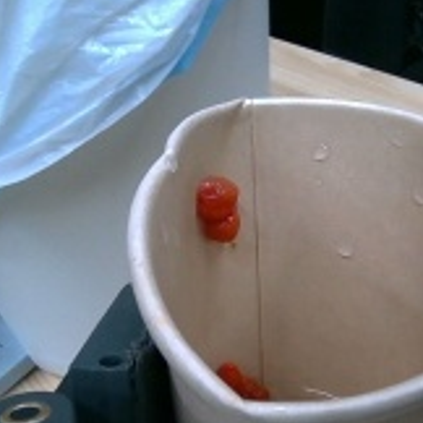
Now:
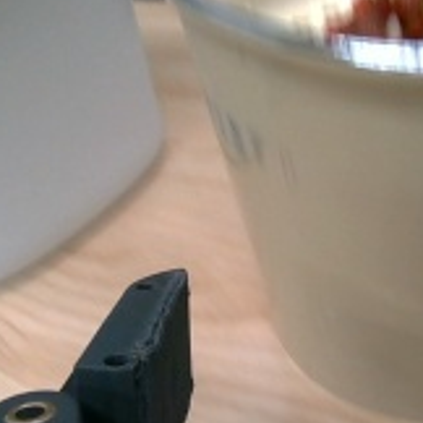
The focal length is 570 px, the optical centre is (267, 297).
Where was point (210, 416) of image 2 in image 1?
out of view
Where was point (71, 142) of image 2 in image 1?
hidden
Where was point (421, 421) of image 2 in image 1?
out of view
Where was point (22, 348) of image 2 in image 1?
out of view
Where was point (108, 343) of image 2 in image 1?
on the gripper
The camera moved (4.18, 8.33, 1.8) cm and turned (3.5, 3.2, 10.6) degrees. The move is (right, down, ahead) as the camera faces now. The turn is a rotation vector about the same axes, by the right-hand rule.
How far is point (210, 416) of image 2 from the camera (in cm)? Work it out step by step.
Match in image 1: out of view, so can't triangulate
Depth by eye ≈ 20.8 cm
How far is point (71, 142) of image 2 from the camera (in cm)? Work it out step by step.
Match in image 1: hidden, so can't triangulate
Depth by eye ≈ 27.4 cm
